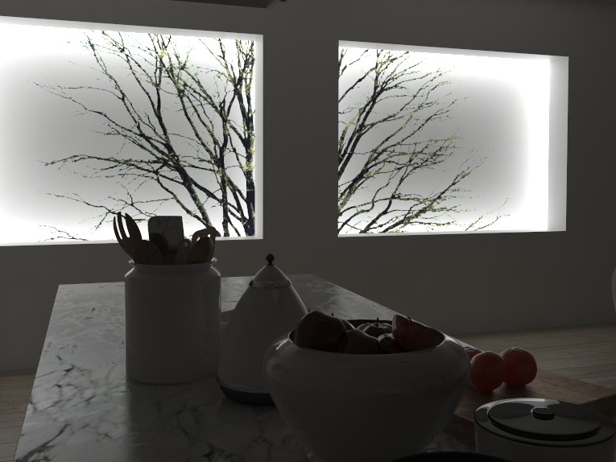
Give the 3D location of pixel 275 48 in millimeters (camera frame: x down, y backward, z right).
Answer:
(-1127, -4384, -199)

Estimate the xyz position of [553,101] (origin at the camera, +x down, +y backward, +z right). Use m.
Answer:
(-0.96, -5.19, 1.83)

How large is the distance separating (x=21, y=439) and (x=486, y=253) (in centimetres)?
423

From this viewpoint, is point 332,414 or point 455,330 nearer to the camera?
point 332,414

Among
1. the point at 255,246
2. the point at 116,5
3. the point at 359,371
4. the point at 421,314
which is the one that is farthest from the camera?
the point at 421,314

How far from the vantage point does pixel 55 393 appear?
1229 mm

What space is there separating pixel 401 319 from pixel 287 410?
18cm

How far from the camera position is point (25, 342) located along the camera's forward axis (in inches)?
162

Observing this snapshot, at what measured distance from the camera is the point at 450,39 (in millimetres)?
4720

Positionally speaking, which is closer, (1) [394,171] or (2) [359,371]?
(2) [359,371]

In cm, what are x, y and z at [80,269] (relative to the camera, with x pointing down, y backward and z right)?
(22, -416, -129)

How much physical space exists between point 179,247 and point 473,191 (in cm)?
432

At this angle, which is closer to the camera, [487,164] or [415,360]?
[415,360]

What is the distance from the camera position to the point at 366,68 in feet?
16.4

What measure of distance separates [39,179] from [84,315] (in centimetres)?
281

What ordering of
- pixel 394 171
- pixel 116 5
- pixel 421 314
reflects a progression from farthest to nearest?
pixel 394 171
pixel 421 314
pixel 116 5

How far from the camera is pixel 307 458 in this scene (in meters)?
0.94

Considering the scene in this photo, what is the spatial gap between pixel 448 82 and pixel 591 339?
2.07m

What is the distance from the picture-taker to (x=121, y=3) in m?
4.10

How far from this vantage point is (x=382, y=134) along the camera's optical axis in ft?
16.6

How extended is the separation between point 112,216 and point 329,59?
1696 mm

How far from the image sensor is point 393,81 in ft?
16.6

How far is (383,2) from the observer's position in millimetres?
4562
